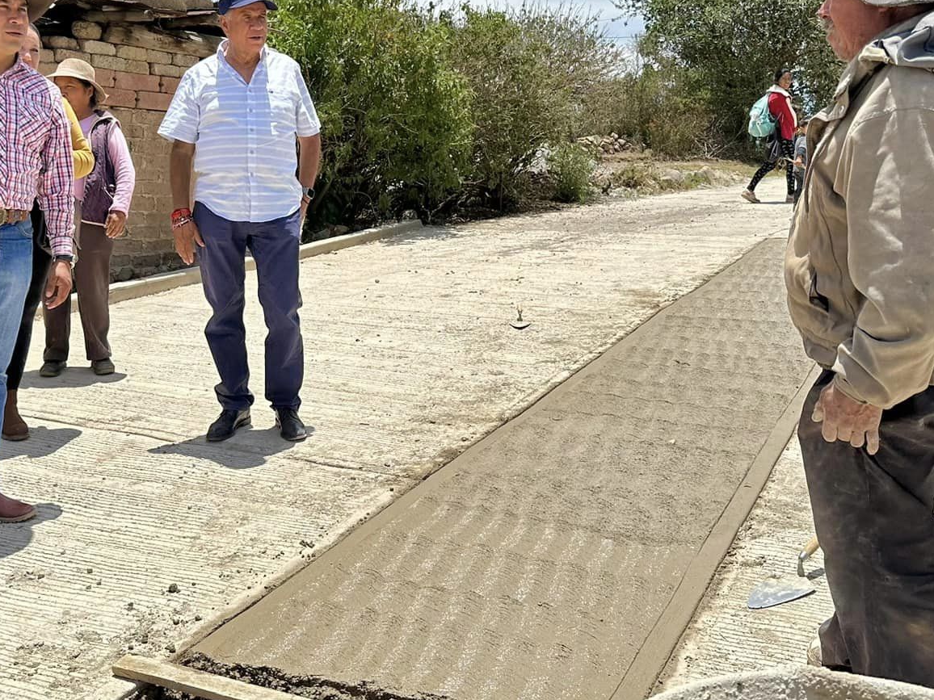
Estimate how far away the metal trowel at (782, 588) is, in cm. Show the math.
Edge pixels: (748, 607), (819, 547)
True size ≈ 30.4 cm
Apparent size = √((819 - 748)² + (607 - 547)²) = 93 px
Focal length ≈ 1090 px
Depth = focal length · true size / apparent size = 1090 · 30.4 / 93 = 356.3 cm
